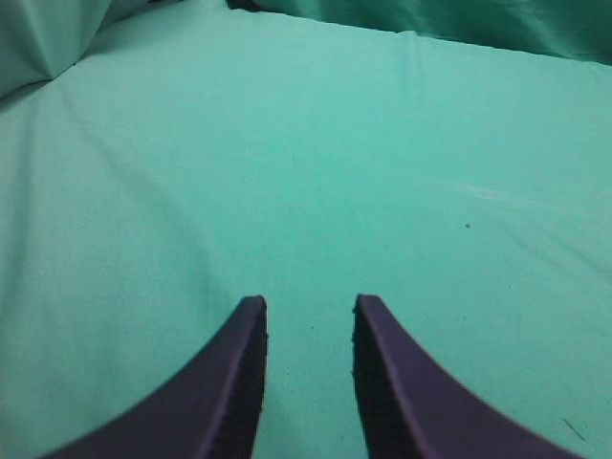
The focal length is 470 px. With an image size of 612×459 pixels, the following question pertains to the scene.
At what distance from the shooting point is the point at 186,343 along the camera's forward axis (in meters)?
0.26

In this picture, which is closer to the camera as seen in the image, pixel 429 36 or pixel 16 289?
pixel 16 289

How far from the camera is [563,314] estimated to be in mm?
295

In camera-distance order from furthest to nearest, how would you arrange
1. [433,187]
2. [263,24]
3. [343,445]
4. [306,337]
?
[263,24], [433,187], [306,337], [343,445]

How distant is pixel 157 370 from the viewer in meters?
0.25

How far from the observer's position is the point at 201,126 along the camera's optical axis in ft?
1.39

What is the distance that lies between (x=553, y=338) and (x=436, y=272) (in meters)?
0.08

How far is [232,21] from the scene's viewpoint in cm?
59.9

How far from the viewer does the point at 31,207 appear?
33.1 centimetres

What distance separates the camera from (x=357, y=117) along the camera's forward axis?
1.500 feet

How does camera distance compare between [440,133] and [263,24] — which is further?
[263,24]

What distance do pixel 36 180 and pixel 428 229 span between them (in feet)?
0.96

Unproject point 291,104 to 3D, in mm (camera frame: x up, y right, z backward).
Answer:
(108, -15, -466)

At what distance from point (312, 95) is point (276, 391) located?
322mm

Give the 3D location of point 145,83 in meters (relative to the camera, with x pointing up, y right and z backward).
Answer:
(0.130, -0.160, -0.472)

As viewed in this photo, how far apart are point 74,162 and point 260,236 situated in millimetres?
167

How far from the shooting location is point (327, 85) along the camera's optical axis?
50.0 centimetres

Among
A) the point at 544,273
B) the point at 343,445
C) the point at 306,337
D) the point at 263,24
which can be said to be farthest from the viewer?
the point at 263,24

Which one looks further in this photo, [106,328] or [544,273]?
[544,273]

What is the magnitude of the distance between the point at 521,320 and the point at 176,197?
24.9cm

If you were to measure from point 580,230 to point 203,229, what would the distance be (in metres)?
0.28

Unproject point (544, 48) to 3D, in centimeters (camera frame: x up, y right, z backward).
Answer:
(21.7, 31.3, -62.3)

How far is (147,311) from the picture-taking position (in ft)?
0.90
